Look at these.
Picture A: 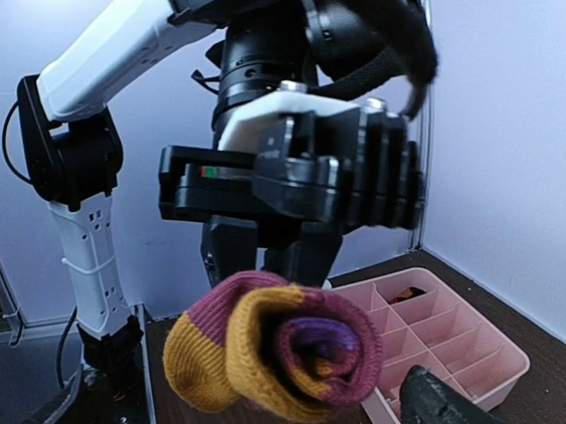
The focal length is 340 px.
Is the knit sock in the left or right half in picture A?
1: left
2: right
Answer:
1
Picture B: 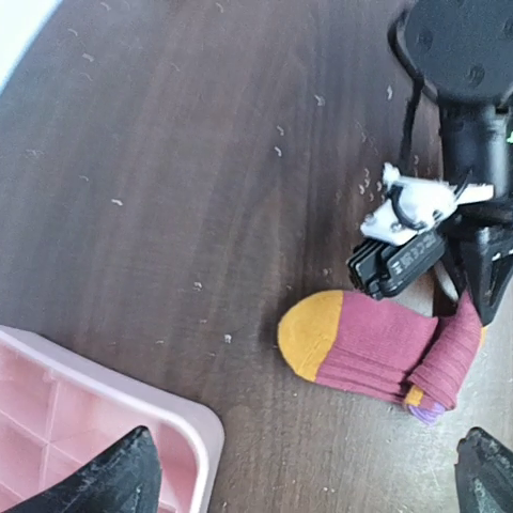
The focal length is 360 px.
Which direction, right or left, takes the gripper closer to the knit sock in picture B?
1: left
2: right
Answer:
2
